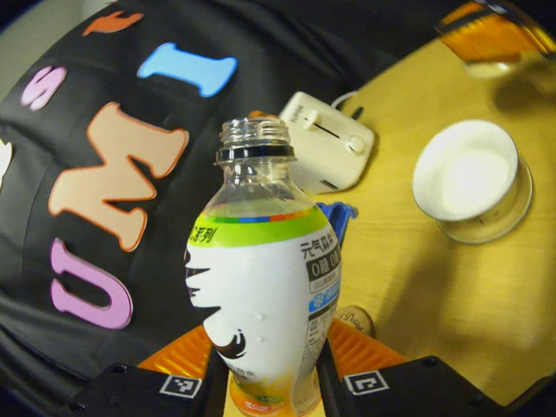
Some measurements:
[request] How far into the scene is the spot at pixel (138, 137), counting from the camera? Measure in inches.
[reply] approximately 25.7 inches
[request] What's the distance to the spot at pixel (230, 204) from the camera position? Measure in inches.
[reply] approximately 3.3 inches
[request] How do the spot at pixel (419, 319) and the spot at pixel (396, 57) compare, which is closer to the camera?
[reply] the spot at pixel (419, 319)
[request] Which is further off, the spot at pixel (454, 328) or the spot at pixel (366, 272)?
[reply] the spot at pixel (366, 272)
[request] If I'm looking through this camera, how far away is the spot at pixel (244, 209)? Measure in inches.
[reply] approximately 3.2 inches
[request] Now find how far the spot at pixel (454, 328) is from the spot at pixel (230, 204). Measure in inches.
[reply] approximately 7.8 inches
